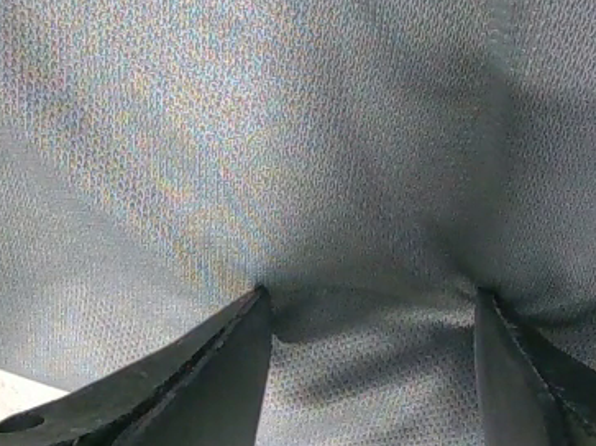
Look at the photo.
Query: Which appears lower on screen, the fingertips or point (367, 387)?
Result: point (367, 387)
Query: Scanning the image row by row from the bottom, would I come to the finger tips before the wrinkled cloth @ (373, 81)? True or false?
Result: true
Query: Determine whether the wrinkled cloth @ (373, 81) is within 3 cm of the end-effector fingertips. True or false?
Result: false
